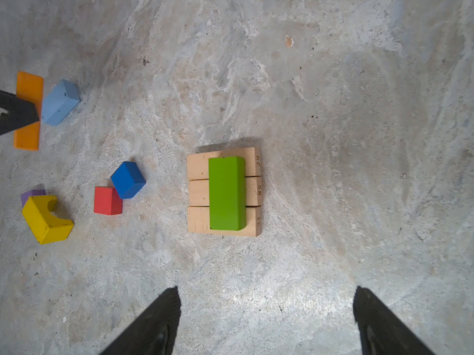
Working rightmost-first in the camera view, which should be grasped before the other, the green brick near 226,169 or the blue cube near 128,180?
the green brick

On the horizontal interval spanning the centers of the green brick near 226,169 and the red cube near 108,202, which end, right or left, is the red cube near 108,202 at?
left

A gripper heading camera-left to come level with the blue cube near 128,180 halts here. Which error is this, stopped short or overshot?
stopped short

